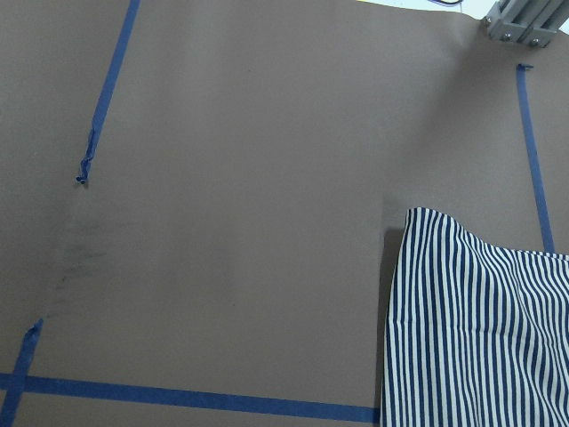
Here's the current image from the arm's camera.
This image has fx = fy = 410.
Seen from the camera, the surface at 68,284 lies at a depth of 30.0 centimeters.
Between the surface at 171,310 and the surface at 326,96, the one that lies farther from the camera is the surface at 326,96.
Straight-line distance, the surface at 316,232 to the surface at 68,284: 19.0 centimeters.
The vector from the surface at 326,96 to the surface at 448,262 has a length of 18.6 centimeters.
